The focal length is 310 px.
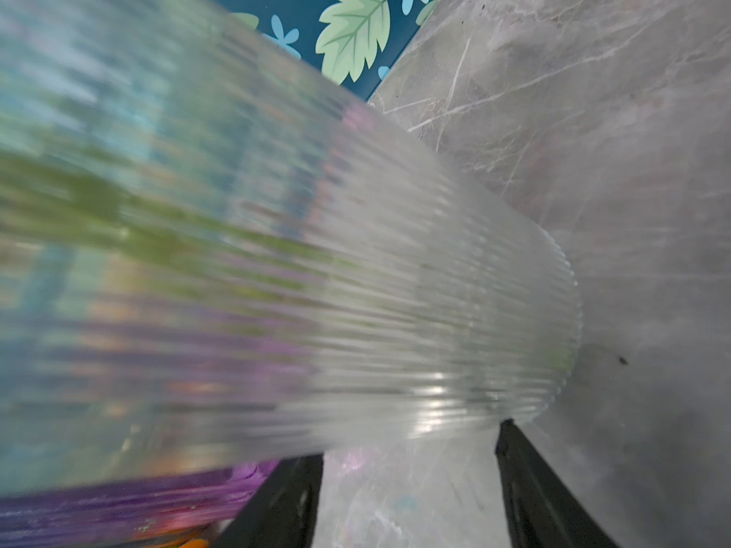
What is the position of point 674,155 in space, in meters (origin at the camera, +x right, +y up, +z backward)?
(0.102, 0.036, -0.087)

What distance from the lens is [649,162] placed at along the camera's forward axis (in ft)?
0.300

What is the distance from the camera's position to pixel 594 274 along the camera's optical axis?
99 millimetres

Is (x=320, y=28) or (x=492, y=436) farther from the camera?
(x=320, y=28)

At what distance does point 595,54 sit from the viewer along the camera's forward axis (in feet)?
0.369

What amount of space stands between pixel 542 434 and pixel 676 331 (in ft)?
0.172

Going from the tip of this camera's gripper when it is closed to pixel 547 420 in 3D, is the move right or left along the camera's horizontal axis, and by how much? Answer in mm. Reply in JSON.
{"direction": "right", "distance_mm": 52}

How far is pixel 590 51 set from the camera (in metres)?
0.114

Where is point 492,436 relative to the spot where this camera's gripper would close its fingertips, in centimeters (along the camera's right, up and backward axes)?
(3.7, -1.2, -2.1)

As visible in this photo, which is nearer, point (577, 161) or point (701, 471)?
point (701, 471)

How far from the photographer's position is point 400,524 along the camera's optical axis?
0.140 meters

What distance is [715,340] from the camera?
0.239 ft

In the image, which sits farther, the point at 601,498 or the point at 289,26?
the point at 289,26

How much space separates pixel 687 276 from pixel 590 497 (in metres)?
0.071

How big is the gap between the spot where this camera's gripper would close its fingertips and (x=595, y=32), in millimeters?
167

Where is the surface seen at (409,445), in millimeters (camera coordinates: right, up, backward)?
(22, -75, -144)

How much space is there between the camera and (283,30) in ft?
0.739

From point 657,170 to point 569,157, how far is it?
30 millimetres

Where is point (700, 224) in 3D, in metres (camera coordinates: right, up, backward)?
(0.101, 0.014, -0.079)

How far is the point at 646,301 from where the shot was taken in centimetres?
8.6

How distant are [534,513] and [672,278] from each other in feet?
0.252

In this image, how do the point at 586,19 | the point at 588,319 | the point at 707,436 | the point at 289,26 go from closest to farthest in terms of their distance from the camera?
the point at 707,436, the point at 588,319, the point at 586,19, the point at 289,26

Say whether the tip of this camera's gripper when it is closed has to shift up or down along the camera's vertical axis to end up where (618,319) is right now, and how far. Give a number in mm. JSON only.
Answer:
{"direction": "up", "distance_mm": 33}

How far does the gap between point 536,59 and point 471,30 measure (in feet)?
0.186

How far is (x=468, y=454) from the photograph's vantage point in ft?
0.399

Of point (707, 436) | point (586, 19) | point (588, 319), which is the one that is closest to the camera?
point (707, 436)

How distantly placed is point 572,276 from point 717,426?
5.3cm
